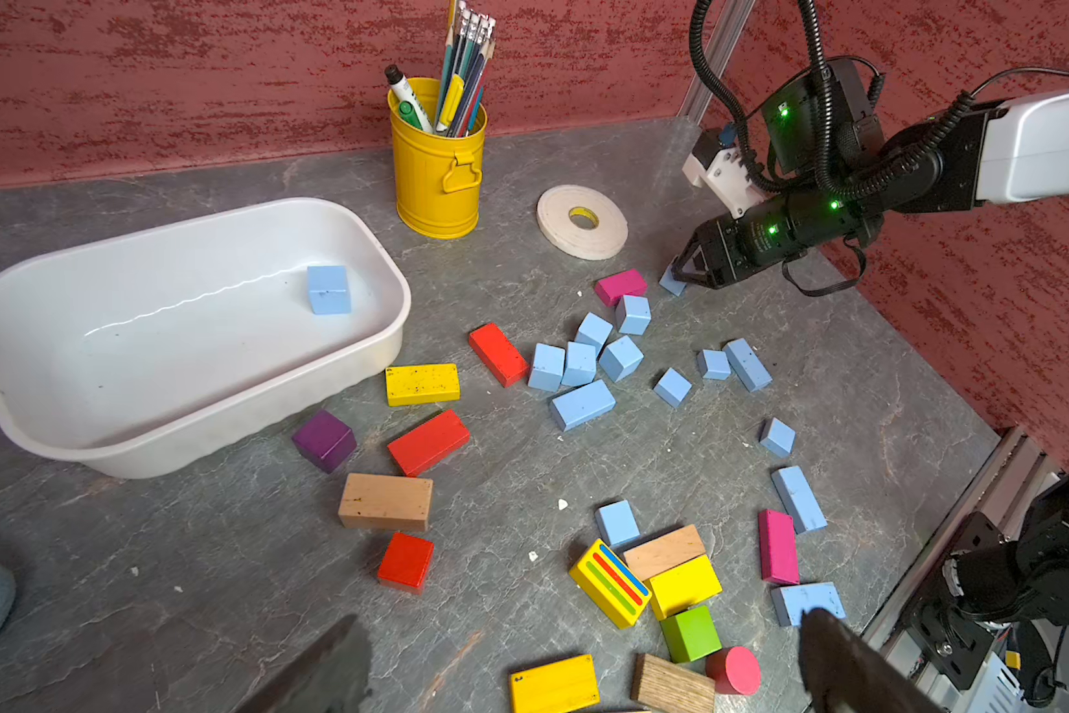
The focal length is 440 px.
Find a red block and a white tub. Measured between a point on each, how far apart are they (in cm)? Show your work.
Red block: pixel (440, 435), depth ≈ 36.6 cm
White tub: pixel (146, 344), depth ≈ 35.0 cm
Difference across the image ≈ 24.2 cm
Depth difference = 36.6 − 35.0 = 1.6 cm
Distance = √(difference across the image² + depth difference²) = √(24.2² + 1.6²) = 24.3 cm
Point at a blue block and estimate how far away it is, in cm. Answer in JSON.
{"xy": [583, 403], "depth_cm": 42.2}
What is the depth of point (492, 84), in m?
0.585
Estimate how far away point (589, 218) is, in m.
0.588
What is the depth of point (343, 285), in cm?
39.4
